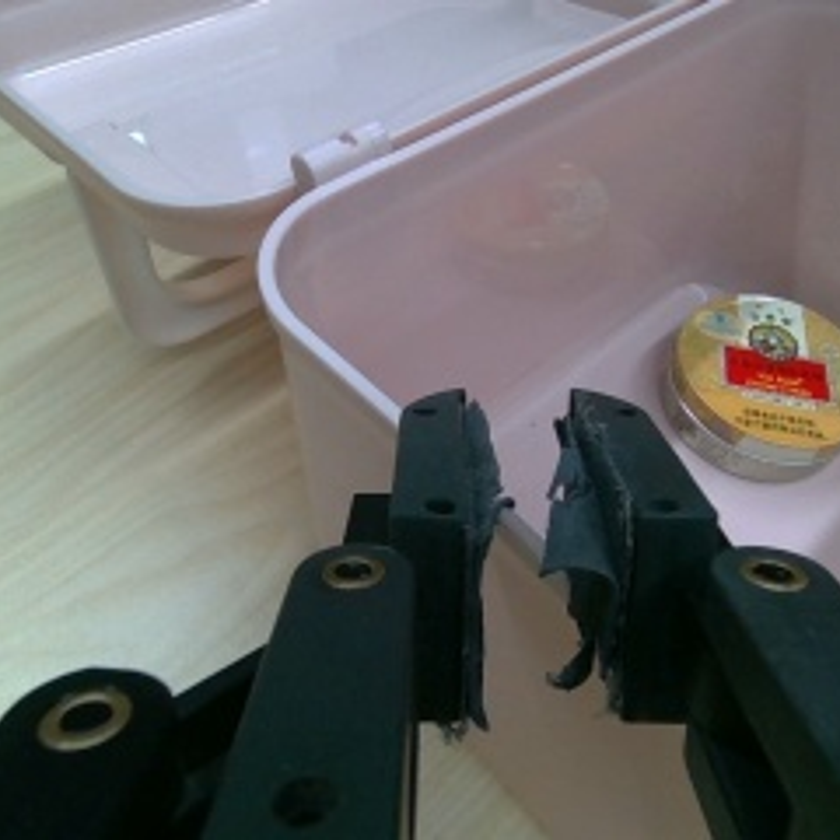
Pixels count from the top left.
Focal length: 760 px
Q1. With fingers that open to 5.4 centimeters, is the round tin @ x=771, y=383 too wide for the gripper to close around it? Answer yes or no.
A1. Yes

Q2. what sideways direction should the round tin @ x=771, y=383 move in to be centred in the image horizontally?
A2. Left

